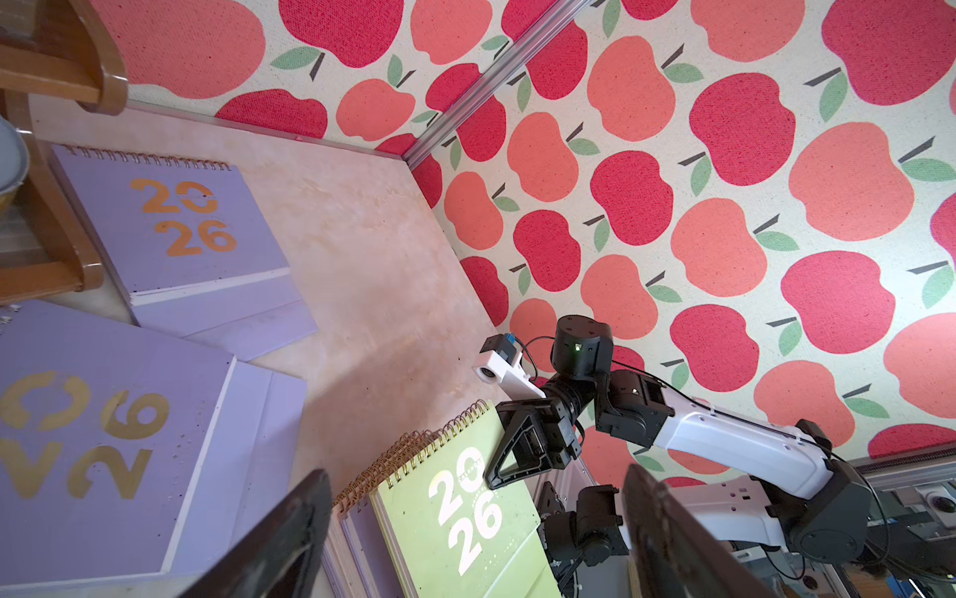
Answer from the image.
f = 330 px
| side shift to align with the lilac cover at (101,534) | 23 cm to the left |
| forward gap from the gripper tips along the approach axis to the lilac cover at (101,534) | 6 cm |
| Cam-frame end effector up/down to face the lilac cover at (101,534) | down |
